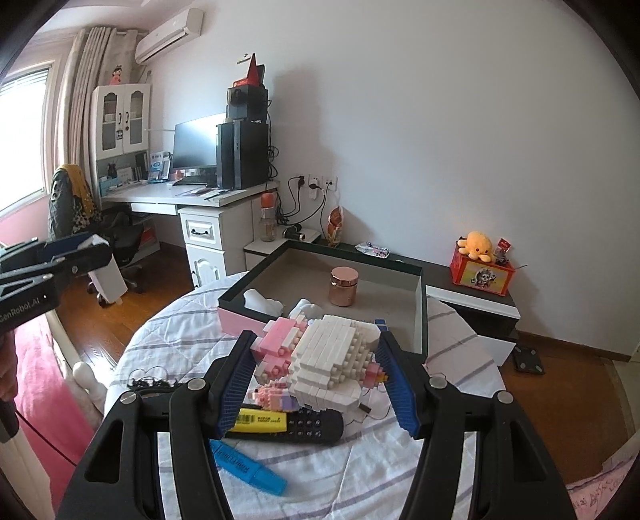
1. So how far away from us is pixel [373, 349] in this picture in centimeters? No need to be exact. Return JSON.
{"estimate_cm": 10}
2. Check whether the distance from the camera to pixel [297, 159] exceeds 300 centimetres. Return JSON.
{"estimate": false}
3. Along the viewing direction, how far away is pixel [283, 479] in centimeters? No need to be exact. Return JSON.
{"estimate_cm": 17}
4. Depth ordering question: pixel [361, 68] in front of pixel [308, 396] relative to the camera? Return JSON.
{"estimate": false}
